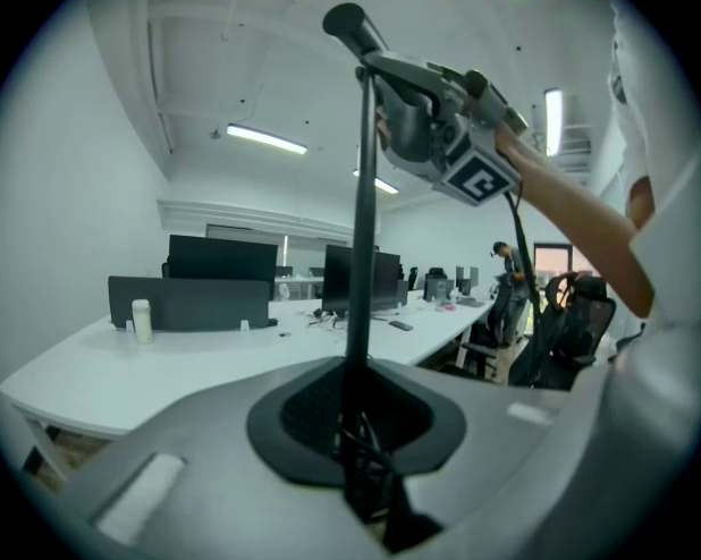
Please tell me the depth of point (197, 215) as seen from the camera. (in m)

2.652

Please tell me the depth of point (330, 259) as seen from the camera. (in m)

0.924

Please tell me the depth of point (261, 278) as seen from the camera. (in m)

1.019

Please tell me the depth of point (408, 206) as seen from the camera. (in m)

4.528

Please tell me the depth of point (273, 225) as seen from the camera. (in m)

3.706

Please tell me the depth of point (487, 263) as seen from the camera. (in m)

2.984

